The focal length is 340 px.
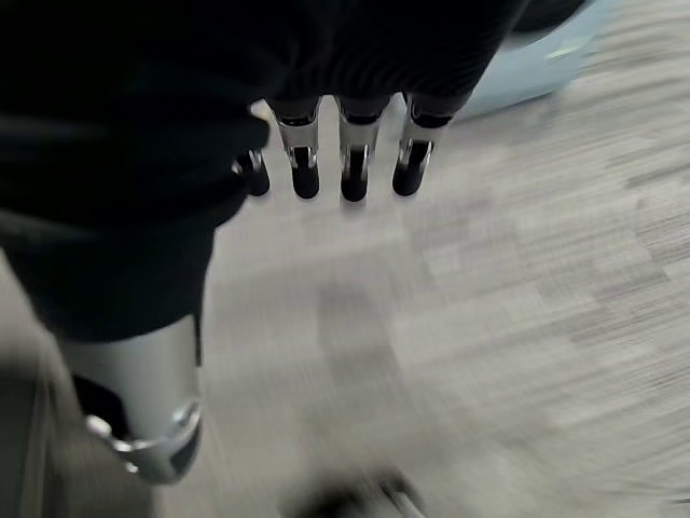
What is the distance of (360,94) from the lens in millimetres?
83

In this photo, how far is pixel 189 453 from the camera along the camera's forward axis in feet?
0.315

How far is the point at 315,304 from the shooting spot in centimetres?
65.4

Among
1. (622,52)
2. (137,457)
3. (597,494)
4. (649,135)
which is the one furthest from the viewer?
(622,52)

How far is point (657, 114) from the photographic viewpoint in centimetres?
85.3

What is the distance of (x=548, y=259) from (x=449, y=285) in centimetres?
21.0

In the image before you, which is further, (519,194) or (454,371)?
(519,194)

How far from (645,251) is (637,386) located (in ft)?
0.940

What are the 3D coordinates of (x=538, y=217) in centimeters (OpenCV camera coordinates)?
(44.4, -12.5, 72.6)

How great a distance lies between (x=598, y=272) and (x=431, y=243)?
319 mm

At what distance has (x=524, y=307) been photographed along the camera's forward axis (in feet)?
2.084

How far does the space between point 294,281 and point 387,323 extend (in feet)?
0.656

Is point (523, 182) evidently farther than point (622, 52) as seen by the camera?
No

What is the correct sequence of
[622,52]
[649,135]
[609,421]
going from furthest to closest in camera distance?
1. [622,52]
2. [649,135]
3. [609,421]

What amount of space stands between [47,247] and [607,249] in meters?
0.877

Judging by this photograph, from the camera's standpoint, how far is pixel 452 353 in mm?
600

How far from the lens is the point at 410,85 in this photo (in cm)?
7.9

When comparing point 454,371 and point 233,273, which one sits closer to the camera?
point 454,371

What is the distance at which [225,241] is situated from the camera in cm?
73.4

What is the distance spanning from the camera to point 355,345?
24.20 inches

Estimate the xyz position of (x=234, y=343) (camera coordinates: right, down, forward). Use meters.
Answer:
(-0.174, 0.125, 0.628)

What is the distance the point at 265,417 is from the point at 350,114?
531mm

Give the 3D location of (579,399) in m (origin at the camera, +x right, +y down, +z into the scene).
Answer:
(0.410, 0.202, 0.559)
